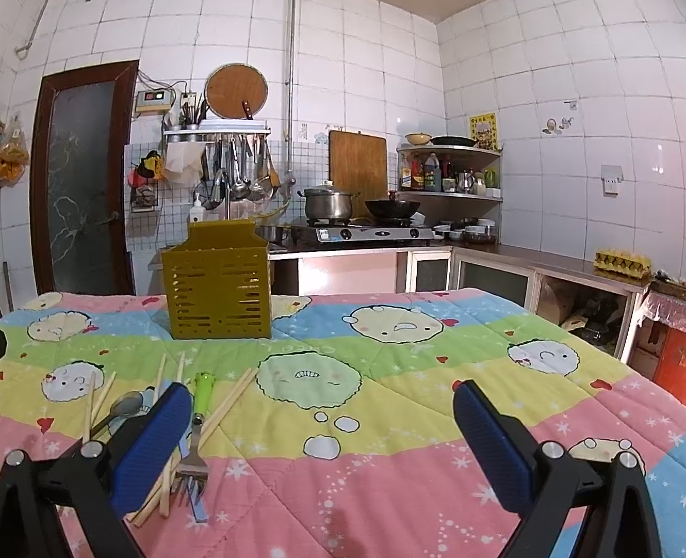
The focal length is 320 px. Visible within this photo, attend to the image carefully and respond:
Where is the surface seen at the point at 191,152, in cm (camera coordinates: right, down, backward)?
(-75.5, -65.1, -138.6)

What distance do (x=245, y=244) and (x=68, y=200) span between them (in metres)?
1.583

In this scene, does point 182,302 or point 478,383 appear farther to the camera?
point 182,302

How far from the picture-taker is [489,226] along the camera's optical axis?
1.962m

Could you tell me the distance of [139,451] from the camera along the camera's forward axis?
0.200 ft

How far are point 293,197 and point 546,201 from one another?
159.3 centimetres

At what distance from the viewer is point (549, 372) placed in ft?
0.992

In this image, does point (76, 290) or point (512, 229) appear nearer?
point (76, 290)

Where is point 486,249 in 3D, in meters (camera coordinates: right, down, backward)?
(0.801, -0.167, -1.640)

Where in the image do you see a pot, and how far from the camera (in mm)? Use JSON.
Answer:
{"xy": [326, 204], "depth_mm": 1541}

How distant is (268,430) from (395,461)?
0.355ft

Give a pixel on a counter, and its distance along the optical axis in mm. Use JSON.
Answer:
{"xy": [551, 270], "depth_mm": 1213}

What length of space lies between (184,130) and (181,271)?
1.381 m

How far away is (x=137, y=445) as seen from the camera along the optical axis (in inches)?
2.42

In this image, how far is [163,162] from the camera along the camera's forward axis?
1326 mm

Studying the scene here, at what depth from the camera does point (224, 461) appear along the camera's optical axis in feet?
0.648

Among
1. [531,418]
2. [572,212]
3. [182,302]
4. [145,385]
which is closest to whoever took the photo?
[531,418]

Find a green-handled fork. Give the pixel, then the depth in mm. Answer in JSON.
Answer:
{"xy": [196, 433], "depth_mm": 224}

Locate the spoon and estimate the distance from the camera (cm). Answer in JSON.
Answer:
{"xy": [123, 406], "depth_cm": 23.8}

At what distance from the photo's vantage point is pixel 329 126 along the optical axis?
1.864 meters

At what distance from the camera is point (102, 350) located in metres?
0.342
